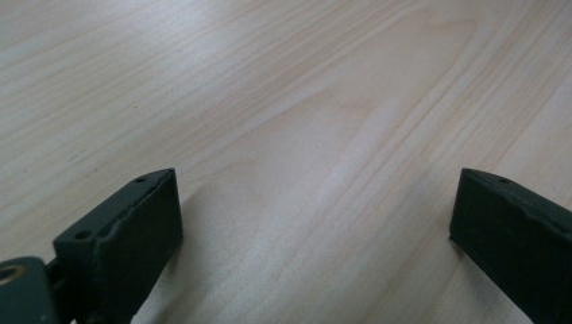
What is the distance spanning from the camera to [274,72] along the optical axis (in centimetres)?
13.4

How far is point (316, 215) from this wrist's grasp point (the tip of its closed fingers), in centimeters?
1.5

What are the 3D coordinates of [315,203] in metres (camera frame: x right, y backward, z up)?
(0.010, -0.106, -0.015)

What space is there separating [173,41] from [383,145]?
0.11 metres

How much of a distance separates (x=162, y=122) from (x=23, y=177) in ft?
0.18

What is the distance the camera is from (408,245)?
0.326 feet

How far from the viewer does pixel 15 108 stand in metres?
0.12

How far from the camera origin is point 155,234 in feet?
0.24

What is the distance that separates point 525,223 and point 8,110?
7.25 inches

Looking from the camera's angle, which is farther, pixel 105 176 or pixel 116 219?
pixel 105 176

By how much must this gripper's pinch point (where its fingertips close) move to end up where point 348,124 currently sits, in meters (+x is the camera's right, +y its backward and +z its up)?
(0.016, -0.008, 0.023)

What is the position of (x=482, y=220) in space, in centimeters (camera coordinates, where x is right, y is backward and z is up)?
(5.0, -7.5, -1.5)

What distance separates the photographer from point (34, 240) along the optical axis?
100mm

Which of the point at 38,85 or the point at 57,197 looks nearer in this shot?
the point at 57,197

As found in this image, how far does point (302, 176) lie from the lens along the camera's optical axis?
11.1 cm

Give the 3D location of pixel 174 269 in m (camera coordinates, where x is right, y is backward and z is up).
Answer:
(-0.037, -0.096, -0.035)

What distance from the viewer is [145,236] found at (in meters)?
0.07

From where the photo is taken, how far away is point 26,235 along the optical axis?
0.10m

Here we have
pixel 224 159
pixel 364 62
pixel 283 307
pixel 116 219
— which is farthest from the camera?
pixel 364 62

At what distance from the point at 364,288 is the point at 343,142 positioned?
54 millimetres

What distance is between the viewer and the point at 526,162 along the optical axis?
0.11m

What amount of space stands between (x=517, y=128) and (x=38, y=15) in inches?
9.27

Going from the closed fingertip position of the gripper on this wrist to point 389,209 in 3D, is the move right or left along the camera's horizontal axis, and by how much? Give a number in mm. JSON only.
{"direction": "right", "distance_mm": 27}

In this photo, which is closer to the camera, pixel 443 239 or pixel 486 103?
pixel 443 239

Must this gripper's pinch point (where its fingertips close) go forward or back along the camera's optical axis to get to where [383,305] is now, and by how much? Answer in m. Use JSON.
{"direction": "back", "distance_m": 0.022}

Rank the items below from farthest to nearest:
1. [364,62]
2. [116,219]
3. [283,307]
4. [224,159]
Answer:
[364,62], [224,159], [283,307], [116,219]

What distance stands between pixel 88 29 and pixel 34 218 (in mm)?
99
